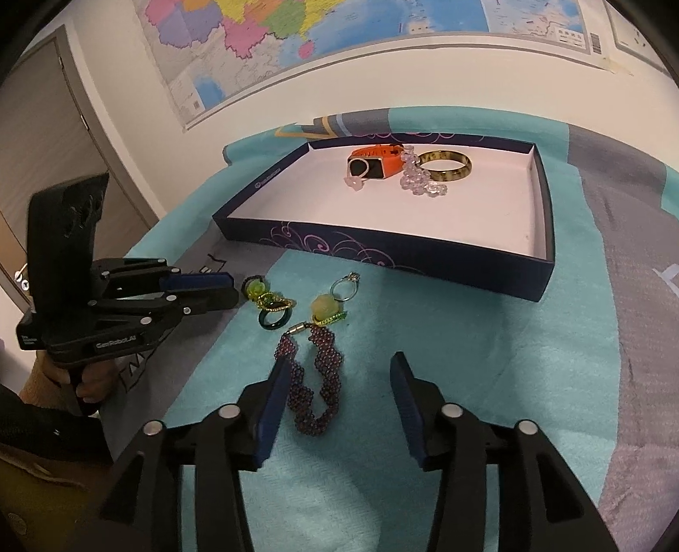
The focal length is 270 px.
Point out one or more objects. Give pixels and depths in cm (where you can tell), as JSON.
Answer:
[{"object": "map", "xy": [337, 39]}, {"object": "gold bangle", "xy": [449, 167]}, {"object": "green-stone ring", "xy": [255, 291]}, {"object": "purple beaded bracelet", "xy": [324, 386]}, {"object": "dark blue tray", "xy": [424, 255], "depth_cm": 14.7}, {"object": "yellow stone pendant", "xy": [324, 308], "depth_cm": 15.4}]

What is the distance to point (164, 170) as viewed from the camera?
86.7cm

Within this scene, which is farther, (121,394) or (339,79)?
(339,79)

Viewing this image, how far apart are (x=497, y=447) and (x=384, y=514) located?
0.059m

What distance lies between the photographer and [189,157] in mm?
707

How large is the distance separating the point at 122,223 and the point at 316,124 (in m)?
1.233

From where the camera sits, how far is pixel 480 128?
0.887 feet

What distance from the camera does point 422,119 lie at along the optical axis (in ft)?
1.010

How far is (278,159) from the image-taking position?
0.454 meters

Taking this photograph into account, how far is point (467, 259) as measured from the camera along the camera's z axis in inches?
5.15

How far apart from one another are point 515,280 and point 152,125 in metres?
1.103

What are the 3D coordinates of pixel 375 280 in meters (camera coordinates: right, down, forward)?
(0.023, 0.003, 0.170)

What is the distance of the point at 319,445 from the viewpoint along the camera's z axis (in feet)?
0.352

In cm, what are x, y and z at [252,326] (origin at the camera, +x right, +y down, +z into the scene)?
(-6.0, 3.4, 17.5)

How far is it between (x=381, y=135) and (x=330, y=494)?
13.30 inches

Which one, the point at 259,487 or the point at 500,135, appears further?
the point at 500,135

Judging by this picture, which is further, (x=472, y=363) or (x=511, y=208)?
(x=511, y=208)

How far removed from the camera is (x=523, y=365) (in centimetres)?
10.1
